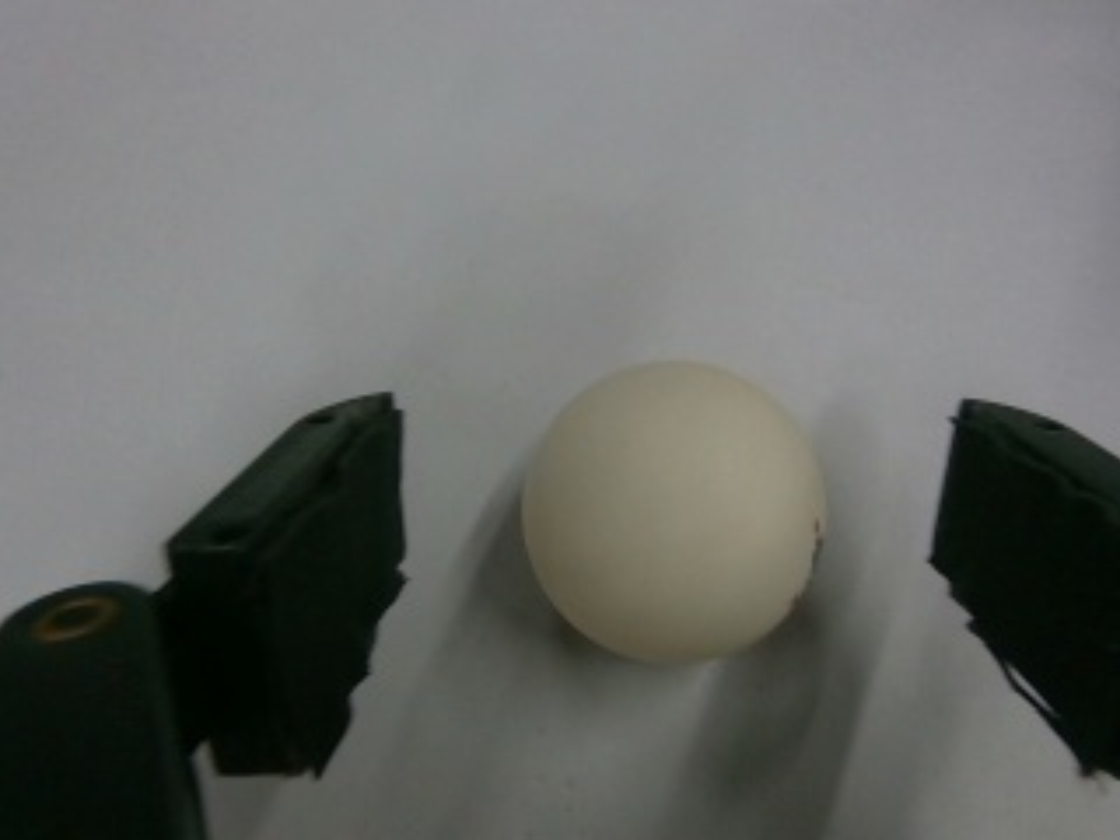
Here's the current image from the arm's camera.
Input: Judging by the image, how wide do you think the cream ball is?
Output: 37 mm
